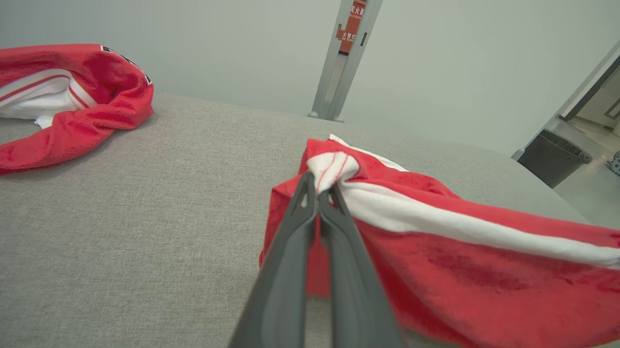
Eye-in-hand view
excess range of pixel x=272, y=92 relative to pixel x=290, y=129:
307 mm
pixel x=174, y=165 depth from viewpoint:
267 mm
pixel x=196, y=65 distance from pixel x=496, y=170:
756 mm
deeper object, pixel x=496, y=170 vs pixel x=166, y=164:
pixel x=496, y=170
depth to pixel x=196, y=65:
618 mm
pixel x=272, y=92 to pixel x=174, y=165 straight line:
490 mm
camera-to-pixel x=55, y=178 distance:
217 mm
